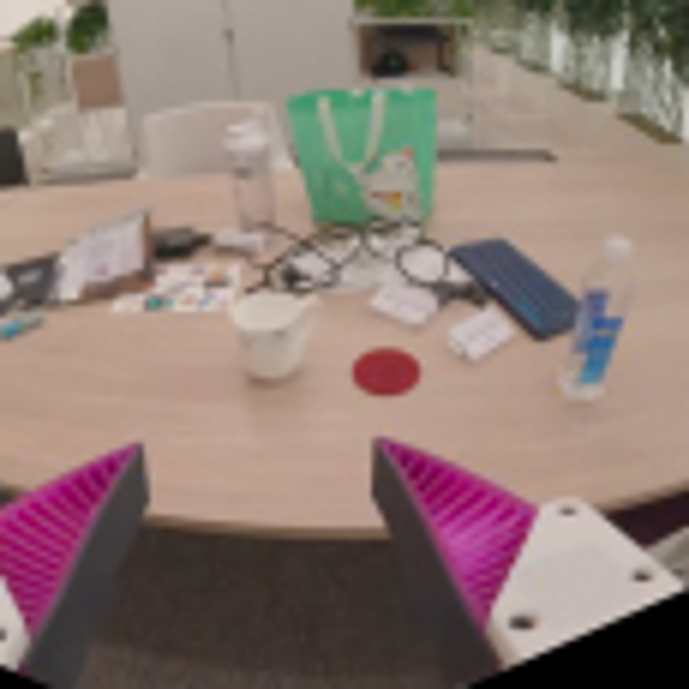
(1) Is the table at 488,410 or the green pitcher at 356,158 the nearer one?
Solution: table
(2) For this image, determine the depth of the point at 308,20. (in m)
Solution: 2.732
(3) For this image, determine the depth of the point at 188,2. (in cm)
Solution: 258.7
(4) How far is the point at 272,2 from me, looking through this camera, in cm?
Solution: 264.1
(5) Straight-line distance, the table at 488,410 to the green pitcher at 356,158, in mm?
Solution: 541
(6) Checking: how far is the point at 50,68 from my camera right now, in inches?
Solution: 116.5
